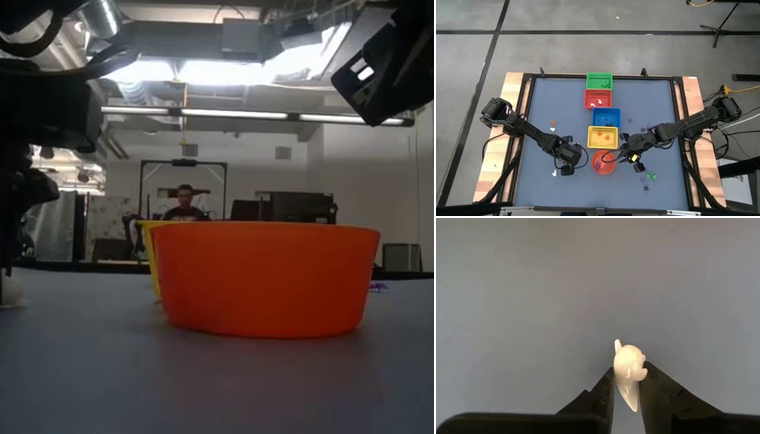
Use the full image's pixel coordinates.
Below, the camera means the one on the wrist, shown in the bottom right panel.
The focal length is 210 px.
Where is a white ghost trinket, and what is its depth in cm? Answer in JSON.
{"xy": [629, 372], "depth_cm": 9.9}
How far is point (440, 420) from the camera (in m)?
0.112
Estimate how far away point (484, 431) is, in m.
0.035
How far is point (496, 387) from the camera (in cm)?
11.2
